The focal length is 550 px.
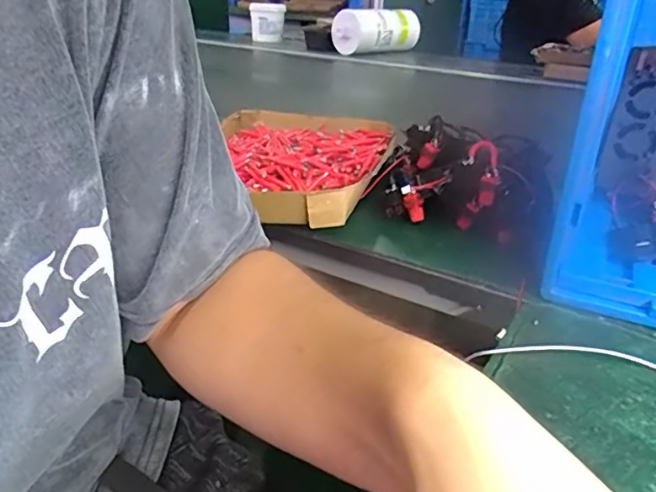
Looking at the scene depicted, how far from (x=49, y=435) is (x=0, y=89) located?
0.555ft

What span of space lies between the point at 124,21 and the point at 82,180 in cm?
6.7

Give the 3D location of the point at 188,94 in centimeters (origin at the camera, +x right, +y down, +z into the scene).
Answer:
(-6.7, -7.3, 26.3)

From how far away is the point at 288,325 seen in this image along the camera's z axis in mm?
247

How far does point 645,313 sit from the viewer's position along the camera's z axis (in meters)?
0.404

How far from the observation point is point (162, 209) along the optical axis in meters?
0.272

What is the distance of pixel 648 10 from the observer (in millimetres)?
546

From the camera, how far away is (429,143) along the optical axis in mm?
594

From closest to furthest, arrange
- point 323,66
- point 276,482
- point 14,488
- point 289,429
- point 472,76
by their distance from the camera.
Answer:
point 289,429 → point 14,488 → point 276,482 → point 472,76 → point 323,66

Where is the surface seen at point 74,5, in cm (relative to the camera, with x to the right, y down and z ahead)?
(-9.5, -9.0, 20.5)

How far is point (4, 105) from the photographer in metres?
0.199

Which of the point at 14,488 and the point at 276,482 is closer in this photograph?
the point at 14,488

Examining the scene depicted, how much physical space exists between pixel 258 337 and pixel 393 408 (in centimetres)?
10.1

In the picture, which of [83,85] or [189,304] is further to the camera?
[189,304]

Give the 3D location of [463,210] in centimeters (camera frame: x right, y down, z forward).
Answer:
(13.3, -3.5, 54.1)

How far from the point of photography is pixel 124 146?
24.7cm

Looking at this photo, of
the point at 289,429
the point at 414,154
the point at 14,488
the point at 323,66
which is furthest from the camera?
the point at 323,66

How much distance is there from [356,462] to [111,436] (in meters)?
0.211

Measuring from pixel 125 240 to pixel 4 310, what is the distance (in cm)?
6.8

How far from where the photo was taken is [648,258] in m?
0.442

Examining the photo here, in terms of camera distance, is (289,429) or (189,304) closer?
(289,429)

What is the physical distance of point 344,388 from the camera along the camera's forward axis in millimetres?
201

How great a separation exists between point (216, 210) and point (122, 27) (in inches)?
4.10
